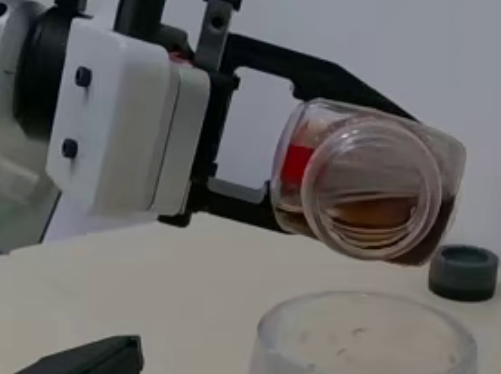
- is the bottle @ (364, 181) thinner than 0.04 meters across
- nope
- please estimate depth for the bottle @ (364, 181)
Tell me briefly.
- In this image, the depth of the bottle @ (364, 181) is roughly 0.213 meters.
